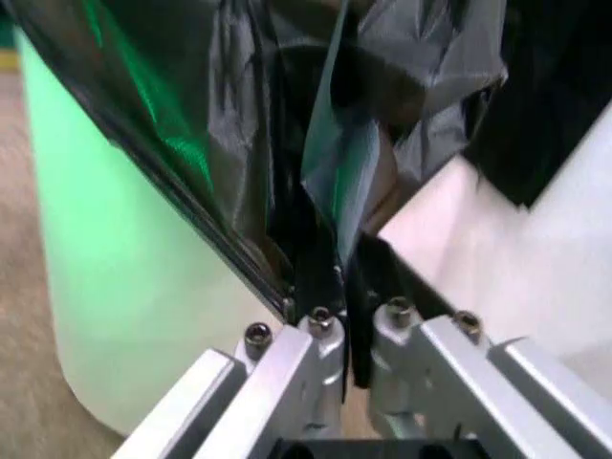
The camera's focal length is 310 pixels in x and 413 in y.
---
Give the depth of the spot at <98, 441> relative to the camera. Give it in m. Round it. 0.25 metres
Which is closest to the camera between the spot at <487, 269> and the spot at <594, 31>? The spot at <594, 31>
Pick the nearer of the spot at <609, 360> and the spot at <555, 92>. The spot at <555, 92>
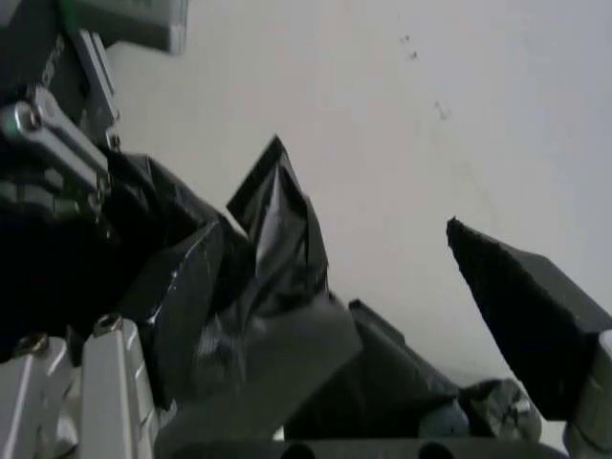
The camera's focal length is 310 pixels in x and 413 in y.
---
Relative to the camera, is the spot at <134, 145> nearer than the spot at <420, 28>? Nope
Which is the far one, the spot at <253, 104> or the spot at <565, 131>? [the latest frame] The spot at <253, 104>
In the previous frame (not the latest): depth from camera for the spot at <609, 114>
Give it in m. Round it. 0.36 metres
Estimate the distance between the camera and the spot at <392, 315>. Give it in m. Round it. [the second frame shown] 0.45 metres
